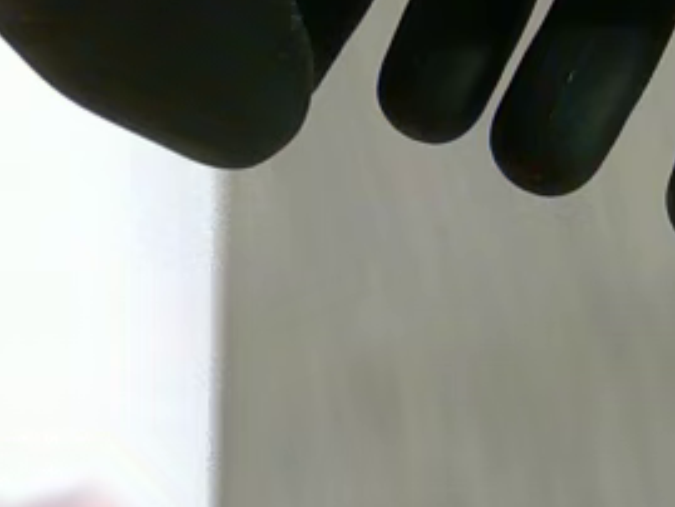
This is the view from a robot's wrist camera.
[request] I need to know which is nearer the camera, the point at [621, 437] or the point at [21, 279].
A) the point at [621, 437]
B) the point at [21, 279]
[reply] B) the point at [21, 279]
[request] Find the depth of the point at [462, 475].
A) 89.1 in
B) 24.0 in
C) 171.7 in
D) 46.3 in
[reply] B) 24.0 in
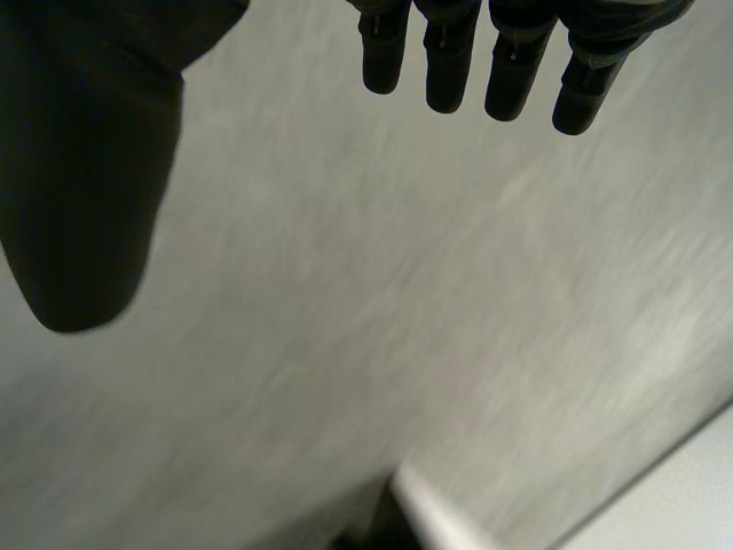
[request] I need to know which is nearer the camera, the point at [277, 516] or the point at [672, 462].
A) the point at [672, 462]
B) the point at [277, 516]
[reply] B) the point at [277, 516]
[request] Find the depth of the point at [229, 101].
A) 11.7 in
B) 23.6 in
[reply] B) 23.6 in
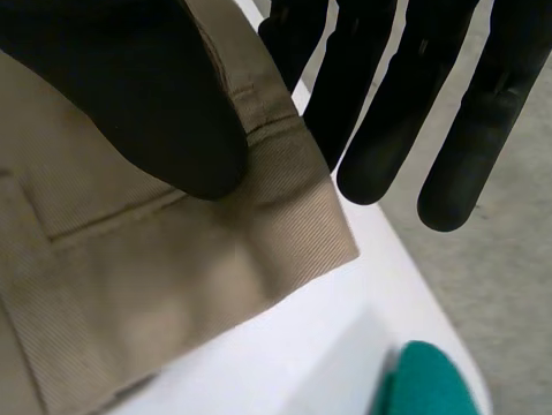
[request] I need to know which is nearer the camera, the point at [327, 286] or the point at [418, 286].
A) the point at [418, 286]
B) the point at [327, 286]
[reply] B) the point at [327, 286]
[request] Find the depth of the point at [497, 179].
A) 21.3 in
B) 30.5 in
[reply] A) 21.3 in
